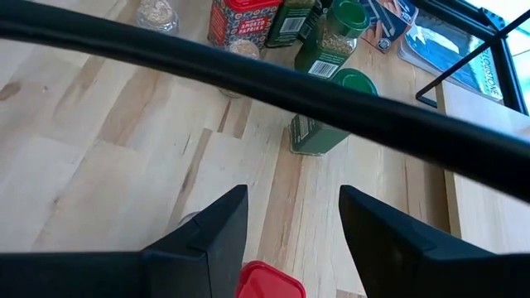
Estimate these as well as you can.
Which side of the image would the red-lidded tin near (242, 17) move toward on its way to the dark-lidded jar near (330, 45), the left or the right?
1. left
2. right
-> 2
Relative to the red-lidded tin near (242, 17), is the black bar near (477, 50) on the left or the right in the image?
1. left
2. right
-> 2
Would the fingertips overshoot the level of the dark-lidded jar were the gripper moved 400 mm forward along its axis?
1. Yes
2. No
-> 1
